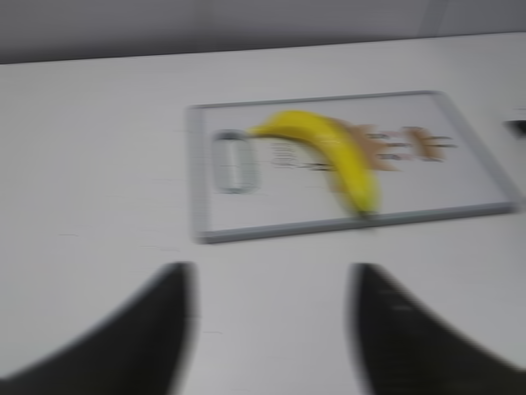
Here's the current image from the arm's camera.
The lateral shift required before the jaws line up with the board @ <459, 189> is 21.8 centimeters to the right.
